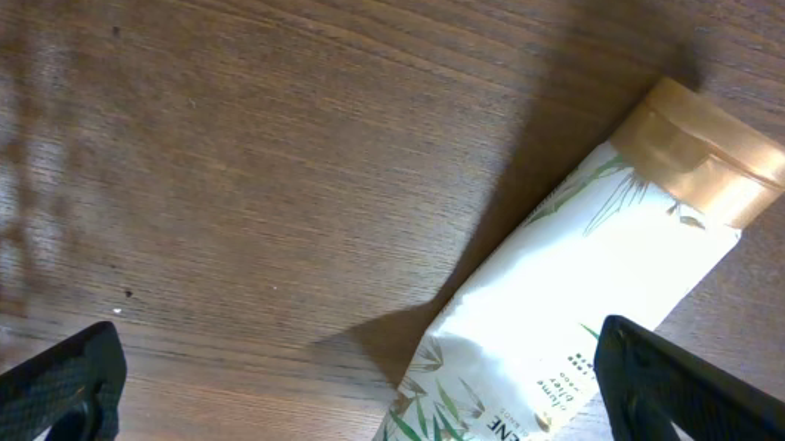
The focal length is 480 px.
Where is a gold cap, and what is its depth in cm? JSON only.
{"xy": [725, 169], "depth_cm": 13.4}
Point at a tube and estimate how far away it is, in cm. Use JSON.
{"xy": [636, 227], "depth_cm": 14.9}
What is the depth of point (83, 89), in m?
0.166
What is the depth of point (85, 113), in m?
0.170
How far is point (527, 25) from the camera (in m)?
0.161
